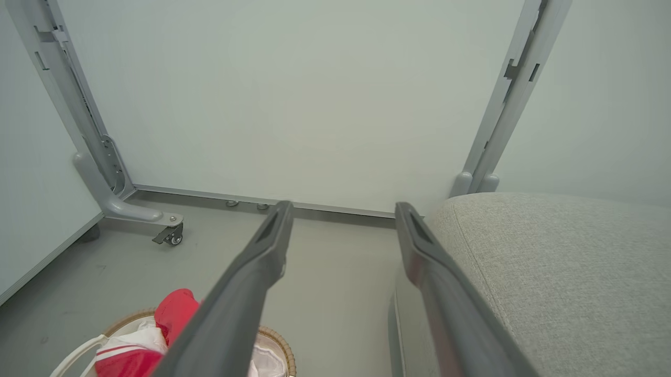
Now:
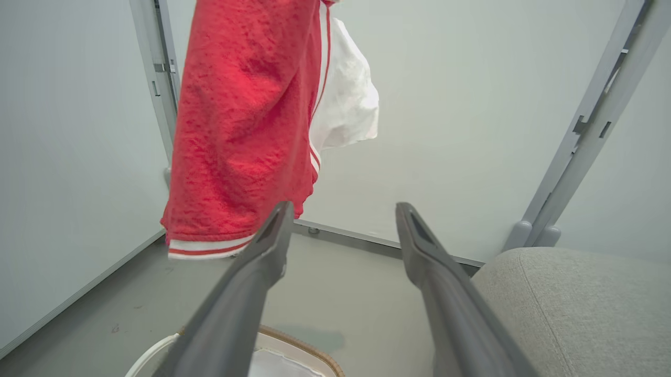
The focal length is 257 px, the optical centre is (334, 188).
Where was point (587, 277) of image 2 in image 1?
[516, 216]
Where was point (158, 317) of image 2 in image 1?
[92, 320]
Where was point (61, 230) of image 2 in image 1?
out of view
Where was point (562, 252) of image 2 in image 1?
[493, 196]
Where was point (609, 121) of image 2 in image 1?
[538, 63]
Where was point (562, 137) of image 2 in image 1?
[494, 84]
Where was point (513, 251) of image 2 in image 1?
[449, 200]
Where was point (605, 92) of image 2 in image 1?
[532, 33]
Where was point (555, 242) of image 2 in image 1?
[494, 188]
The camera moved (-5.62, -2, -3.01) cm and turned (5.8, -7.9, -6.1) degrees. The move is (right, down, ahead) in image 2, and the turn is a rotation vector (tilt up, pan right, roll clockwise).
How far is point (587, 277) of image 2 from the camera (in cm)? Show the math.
Same point in image 1: (516, 216)
Lens distortion: too large to triangulate
Depth ≈ 31.9 cm
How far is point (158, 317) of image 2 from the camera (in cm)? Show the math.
Same point in image 1: (92, 320)
Lens distortion: too large to triangulate
Depth ≈ 58.9 cm
